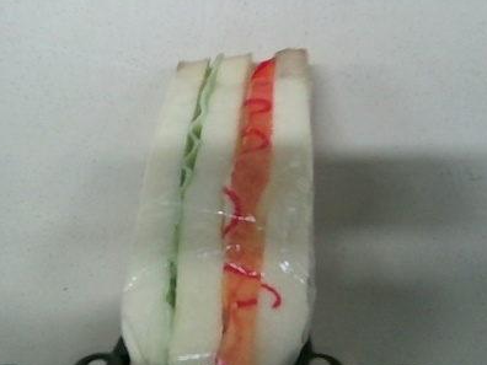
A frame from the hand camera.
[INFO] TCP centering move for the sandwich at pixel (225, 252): Right: 3 millimeters and up: 38 millimeters.
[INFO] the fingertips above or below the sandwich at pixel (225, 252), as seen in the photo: Below.
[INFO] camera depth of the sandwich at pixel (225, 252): 121 millimeters.
